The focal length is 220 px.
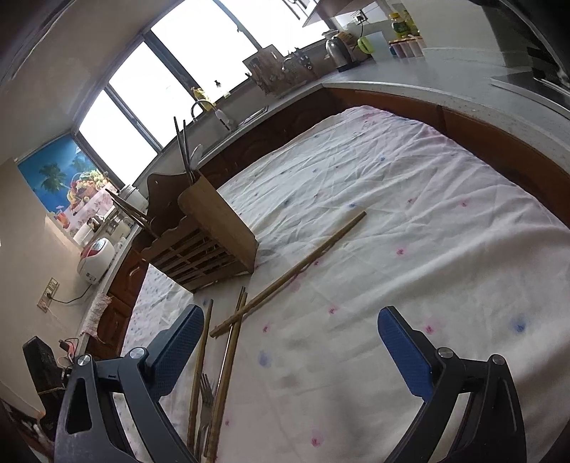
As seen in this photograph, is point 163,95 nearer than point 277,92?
No

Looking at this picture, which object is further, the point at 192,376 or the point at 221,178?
the point at 221,178

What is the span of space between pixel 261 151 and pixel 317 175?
3.206 ft

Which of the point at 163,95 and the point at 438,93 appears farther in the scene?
the point at 163,95

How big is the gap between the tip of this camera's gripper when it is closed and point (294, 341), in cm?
8.2

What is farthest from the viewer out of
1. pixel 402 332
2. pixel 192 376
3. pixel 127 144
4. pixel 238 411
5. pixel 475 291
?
pixel 127 144

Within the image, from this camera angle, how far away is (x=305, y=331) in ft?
0.629

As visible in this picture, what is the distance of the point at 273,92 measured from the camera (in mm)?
1278

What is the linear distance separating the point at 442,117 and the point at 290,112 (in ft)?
3.179

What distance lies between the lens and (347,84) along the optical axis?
0.632 metres

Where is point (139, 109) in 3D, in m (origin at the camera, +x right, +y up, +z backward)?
(-1.438, 1.300, -1.438)

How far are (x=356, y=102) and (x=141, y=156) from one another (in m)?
2.091

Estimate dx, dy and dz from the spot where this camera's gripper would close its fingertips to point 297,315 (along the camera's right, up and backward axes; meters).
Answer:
(0.007, -0.034, -0.080)

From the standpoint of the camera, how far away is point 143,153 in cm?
173.0

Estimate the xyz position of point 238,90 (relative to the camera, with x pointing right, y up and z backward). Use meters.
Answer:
(-0.405, 1.219, -1.391)

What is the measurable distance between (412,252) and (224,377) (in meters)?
0.227

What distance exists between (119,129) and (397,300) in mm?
2562

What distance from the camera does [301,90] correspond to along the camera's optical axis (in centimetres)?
104.8

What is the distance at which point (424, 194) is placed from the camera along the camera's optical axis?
0.206 m

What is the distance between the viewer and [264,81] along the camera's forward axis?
120.8 centimetres

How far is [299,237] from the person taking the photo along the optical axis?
28.2 cm

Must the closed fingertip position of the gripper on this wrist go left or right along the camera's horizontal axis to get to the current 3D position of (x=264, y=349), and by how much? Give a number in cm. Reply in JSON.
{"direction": "left", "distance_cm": 2.6}

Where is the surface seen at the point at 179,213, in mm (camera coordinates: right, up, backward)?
(-158, 44, -285)

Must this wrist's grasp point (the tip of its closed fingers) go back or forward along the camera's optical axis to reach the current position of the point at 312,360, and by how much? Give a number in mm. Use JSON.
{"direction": "forward", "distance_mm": 38}

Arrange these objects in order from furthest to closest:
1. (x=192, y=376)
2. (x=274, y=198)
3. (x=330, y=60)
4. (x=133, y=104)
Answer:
1. (x=133, y=104)
2. (x=330, y=60)
3. (x=274, y=198)
4. (x=192, y=376)

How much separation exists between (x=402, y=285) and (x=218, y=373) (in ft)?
0.695

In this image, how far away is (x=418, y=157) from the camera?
0.245 meters
